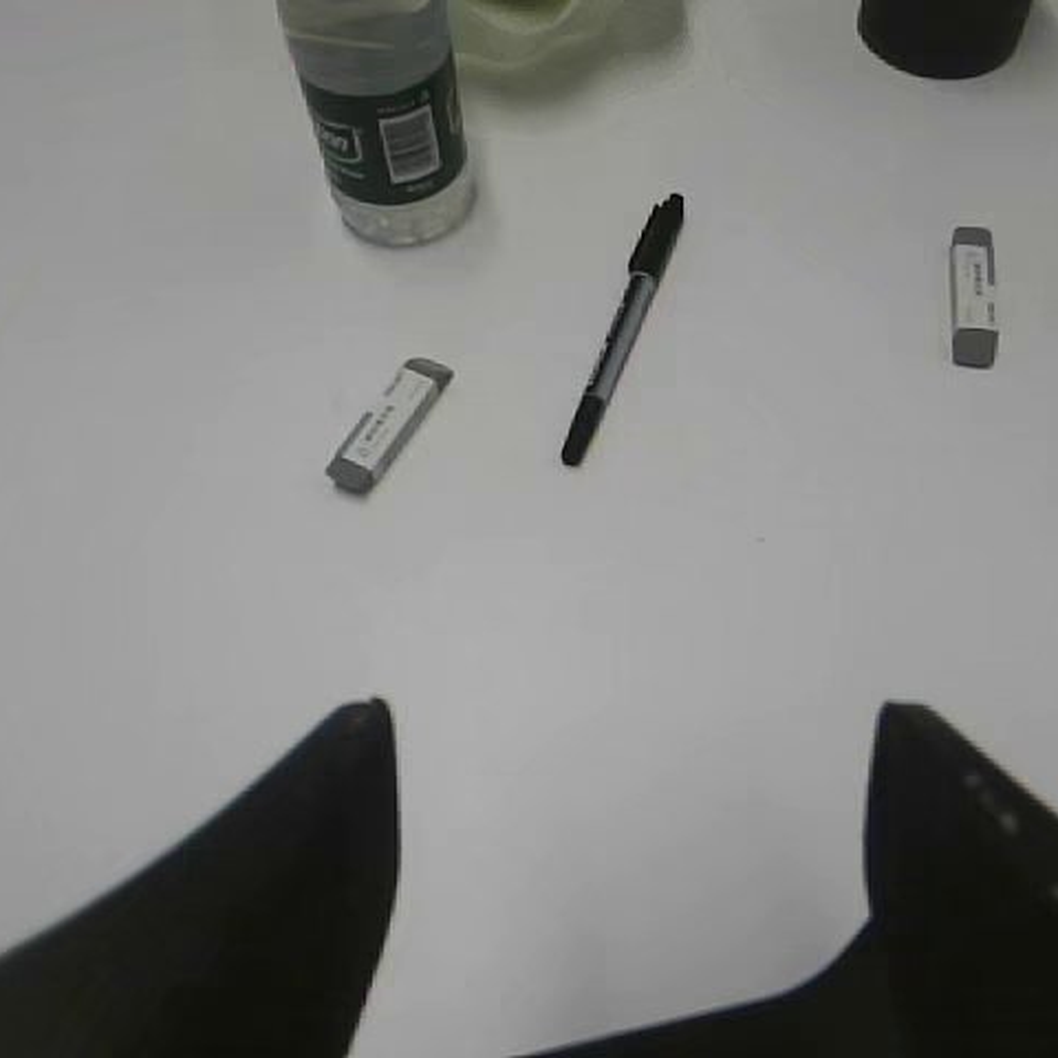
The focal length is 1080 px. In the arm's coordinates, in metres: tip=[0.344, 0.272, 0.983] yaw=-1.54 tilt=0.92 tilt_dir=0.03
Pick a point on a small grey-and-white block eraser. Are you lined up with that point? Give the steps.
Small grey-and-white block eraser: pixel (970, 254)
Where the gripper would land, going straight down: (607, 1010)
Gap right in the image ~ 0.143 m
Gap up in the image ~ 0.276 m
Image right, in the arm's axes = (cos(yaw), sin(yaw)) = (cos(-1.54), sin(-1.54)) = (0.031, -1.000)
Image up, in the arm's axes = (-sin(yaw), cos(yaw)) = (1.000, 0.031)
Move = gap right * image right + gap up * image up = 0.143 * (0.031, -1.000) + 0.276 * (1.000, 0.031) = (0.280, -0.134) m
Target = tip + move = (0.344, 0.272) + (0.280, -0.134) = (0.624, 0.138) m
Length of the move = sqrt(0.280**2 + (-0.134)**2) = 0.310 m
Lined up (within 0.02 m)? 0.310 >= 0.02, so no
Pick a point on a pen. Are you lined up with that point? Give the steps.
Pen: pixel (666, 219)
Where the gripper would land, going straight down: (607, 1010)
Gap right in the image ~ 0.021 m
Gap up in the image ~ 0.295 m
Image right, in the arm's axes = (cos(yaw), sin(yaw)) = (cos(-1.54), sin(-1.54)) = (0.031, -1.000)
Image up, in the arm's axes = (-sin(yaw), cos(yaw)) = (1.000, 0.031)
Move = gap right * image right + gap up * image up = 0.021 * (0.031, -1.000) + 0.295 * (1.000, 0.031) = (0.296, -0.012) m
Target = tip + move = (0.344, 0.272) + (0.296, -0.012) = (0.640, 0.260) m
Length of the move = sqrt(0.296**2 + (-0.012)**2) = 0.296 m
Lined up (within 0.02 m)? 0.296 >= 0.02, so no
